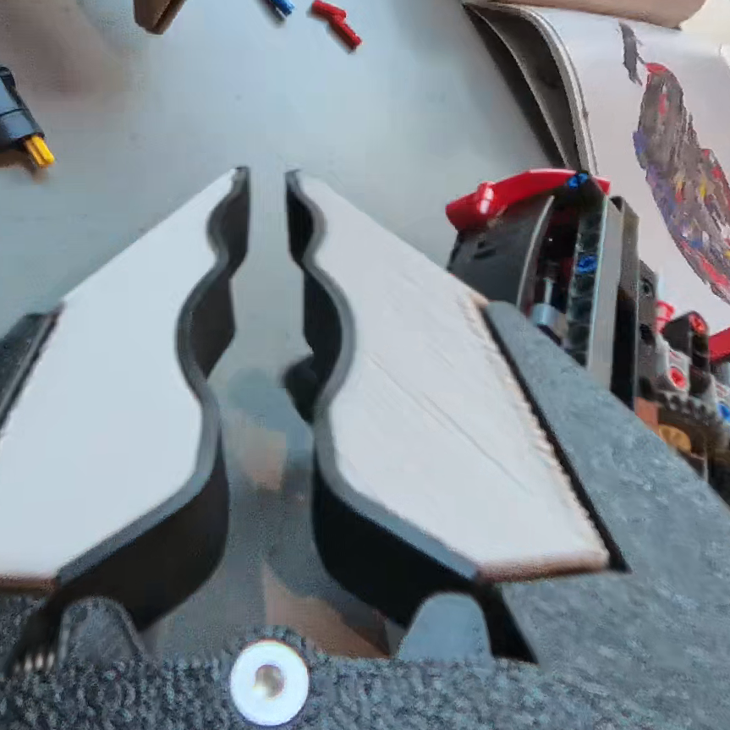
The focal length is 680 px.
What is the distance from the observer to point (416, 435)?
0.266 feet

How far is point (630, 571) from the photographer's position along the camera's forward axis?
7.2 cm

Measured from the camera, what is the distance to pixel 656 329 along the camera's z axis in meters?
0.181

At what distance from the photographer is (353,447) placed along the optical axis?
0.258ft

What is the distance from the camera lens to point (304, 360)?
0.645 feet

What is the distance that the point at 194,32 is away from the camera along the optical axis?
21.4cm

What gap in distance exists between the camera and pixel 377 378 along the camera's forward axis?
8.7cm

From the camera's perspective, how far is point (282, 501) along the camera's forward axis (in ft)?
0.586
